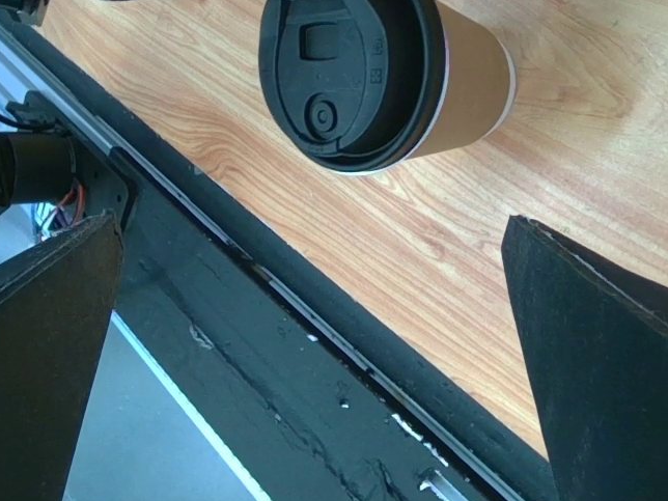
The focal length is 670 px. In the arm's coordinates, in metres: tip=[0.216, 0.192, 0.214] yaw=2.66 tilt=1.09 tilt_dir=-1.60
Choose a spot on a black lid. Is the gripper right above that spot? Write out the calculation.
Black lid: pixel (350, 37)
Spot straight below the gripper: (603, 202)
Error right in the image ≈ -0.053 m
Error up in the image ≈ 0.064 m
Image right, in the arm's axes = (cos(yaw), sin(yaw)) = (cos(2.66), sin(2.66)) = (-0.886, 0.463)
Image up, in the arm's axes = (-sin(yaw), cos(yaw)) = (-0.463, -0.886)
Move = error right · image right + error up · image up = -0.053 · (-0.886, 0.463) + 0.064 · (-0.463, -0.886) = (0.017, -0.081) m
Goal = tip + move = (0.216, 0.192) + (0.017, -0.081) = (0.233, 0.111) m
Length of the move = √(0.017² + (-0.081)²) = 0.083 m
Lined up (within 0.02 m)? 0.083 ≥ 0.02, so no
